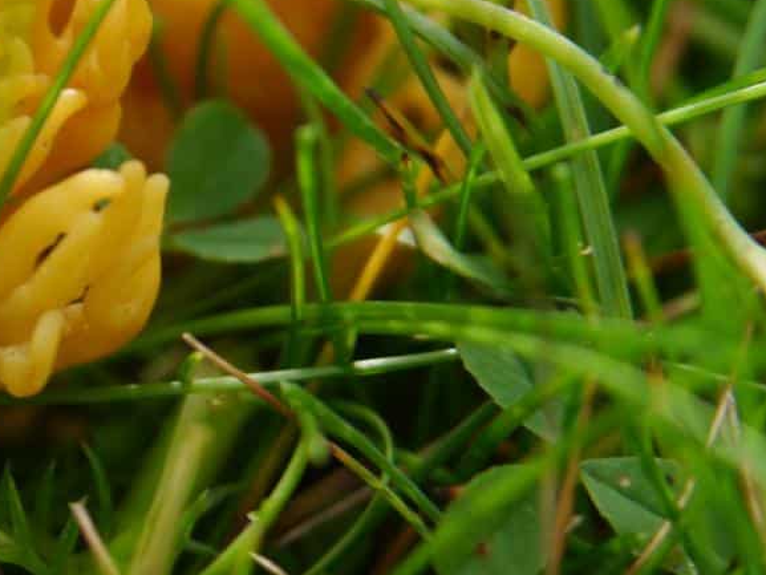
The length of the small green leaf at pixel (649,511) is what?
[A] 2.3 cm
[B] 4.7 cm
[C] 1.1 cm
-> C
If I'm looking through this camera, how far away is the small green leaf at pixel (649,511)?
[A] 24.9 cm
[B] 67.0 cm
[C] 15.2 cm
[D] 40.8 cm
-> C
